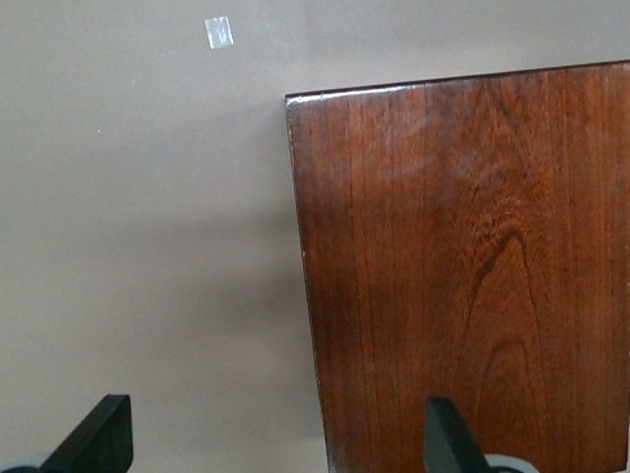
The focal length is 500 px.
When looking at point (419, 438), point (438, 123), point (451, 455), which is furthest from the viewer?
point (419, 438)

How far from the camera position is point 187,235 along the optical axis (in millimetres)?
562

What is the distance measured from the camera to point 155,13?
502 mm

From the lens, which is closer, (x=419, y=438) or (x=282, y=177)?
(x=419, y=438)

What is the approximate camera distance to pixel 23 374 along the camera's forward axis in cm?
58.8

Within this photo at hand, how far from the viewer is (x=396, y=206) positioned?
1.169ft

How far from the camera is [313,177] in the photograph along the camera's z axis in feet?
1.135

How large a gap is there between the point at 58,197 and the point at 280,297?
0.885ft

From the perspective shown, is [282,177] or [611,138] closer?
[611,138]

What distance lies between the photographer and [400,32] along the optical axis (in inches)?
20.71

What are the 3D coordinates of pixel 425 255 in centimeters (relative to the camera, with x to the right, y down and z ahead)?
(8.1, 1.4, 36.8)

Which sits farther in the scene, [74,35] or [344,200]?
[74,35]

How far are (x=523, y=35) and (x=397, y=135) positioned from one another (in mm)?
299

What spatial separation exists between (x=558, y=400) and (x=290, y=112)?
315 millimetres

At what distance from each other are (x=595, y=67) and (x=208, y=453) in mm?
587

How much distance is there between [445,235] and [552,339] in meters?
0.127

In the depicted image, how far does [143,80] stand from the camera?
1.697ft

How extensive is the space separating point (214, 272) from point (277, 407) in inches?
7.50

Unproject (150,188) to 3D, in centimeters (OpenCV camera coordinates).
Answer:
(-18.2, -5.3, 54.6)

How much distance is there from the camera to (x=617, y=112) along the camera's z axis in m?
0.354

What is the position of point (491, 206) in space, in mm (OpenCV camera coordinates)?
(128, -22, 363)

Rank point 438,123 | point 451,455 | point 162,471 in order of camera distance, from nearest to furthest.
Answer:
point 451,455 < point 438,123 < point 162,471

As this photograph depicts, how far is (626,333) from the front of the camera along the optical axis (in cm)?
40.0
